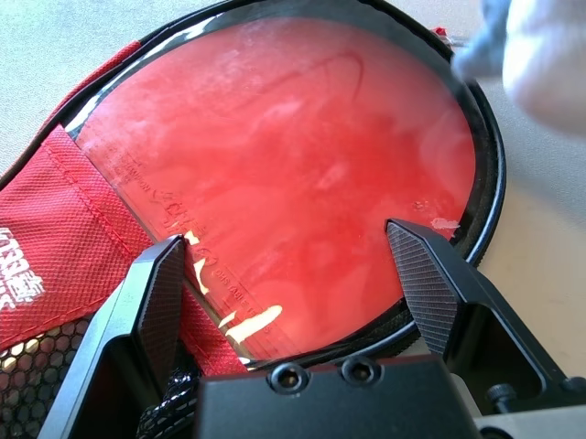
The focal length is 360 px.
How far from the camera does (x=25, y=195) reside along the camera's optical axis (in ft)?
0.42

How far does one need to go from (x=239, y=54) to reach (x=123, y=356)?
129mm

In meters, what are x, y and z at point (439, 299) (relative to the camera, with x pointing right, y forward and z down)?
(0.037, 0.088, 0.020)

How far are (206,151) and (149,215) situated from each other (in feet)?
0.10

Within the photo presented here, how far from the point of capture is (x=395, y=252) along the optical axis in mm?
120

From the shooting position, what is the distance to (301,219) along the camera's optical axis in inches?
5.06

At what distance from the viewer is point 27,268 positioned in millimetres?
120

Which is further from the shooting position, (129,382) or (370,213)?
(370,213)

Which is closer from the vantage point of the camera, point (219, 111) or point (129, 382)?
point (129, 382)

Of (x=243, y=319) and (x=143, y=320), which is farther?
(x=243, y=319)

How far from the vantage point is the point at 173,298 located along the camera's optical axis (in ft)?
0.34

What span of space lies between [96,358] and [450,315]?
7.7cm

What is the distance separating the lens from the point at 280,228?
0.13 m

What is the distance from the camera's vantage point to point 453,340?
0.276 ft

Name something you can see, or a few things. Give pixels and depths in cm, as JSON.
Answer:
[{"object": "ping-pong paddle", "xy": [293, 175], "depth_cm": 13.5}]

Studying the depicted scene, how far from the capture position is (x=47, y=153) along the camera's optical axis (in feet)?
0.44

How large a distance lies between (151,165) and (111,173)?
15mm

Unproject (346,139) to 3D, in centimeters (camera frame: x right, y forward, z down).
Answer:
(2.3, 14.1, -3.1)
